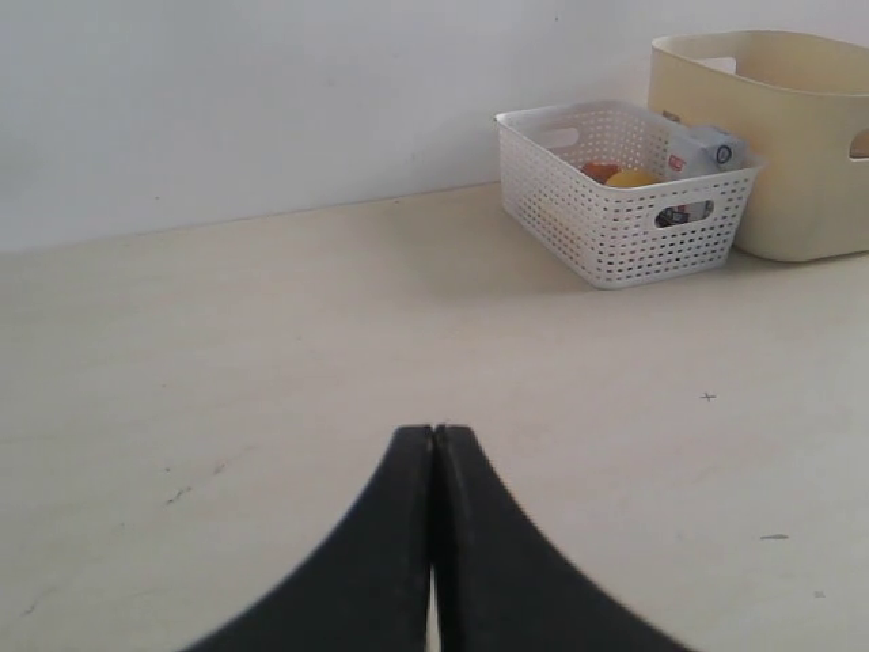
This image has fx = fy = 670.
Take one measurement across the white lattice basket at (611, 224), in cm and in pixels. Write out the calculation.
True size ≈ 22.0 cm
Opposite edges: (500, 152), (733, 240)
Size in the image = √((733 − 500)² + (240 − 152)²) = 249 px
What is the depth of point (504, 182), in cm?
65.7
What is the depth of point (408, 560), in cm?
7.5
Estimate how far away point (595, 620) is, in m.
0.063
